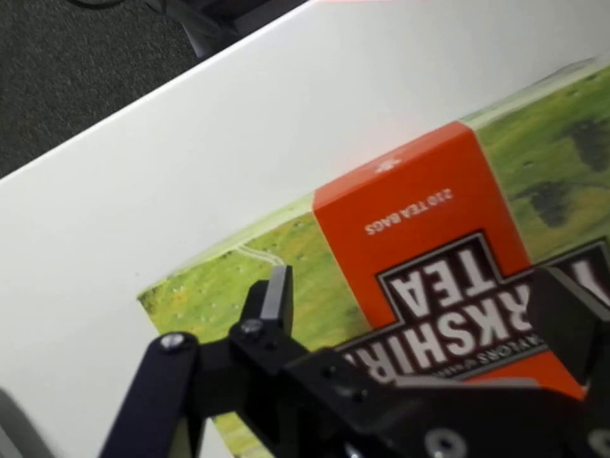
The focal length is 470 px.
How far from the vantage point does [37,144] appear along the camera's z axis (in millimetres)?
1421

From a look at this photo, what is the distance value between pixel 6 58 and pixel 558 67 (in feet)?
5.037

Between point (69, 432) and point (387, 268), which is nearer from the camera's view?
point (387, 268)

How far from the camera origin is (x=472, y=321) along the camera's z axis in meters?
0.191

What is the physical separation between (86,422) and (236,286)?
0.274 m

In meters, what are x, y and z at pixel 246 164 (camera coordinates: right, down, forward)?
(-0.040, -0.045, 0.325)

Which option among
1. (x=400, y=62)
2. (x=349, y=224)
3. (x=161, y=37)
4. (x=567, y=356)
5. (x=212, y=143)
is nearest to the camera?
(x=567, y=356)

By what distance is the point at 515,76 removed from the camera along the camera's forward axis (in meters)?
0.282

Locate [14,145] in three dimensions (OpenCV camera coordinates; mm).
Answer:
(-862, -247, 1434)

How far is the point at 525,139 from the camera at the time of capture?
0.560ft

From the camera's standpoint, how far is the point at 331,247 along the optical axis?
0.197m

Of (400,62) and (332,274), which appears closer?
(332,274)

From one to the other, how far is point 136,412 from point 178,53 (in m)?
1.354

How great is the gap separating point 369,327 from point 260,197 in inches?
6.13

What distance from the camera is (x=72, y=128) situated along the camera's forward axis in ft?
4.570

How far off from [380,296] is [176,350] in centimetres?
10.7

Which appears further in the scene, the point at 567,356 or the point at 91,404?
the point at 91,404

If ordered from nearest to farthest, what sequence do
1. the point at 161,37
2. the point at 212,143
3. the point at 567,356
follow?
the point at 567,356 < the point at 212,143 < the point at 161,37

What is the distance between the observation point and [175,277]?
0.217 metres

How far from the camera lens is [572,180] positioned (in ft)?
0.560

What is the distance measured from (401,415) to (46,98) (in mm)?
1563

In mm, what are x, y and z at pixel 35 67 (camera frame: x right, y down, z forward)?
(-764, -458, 1367)

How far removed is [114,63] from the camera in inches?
52.41
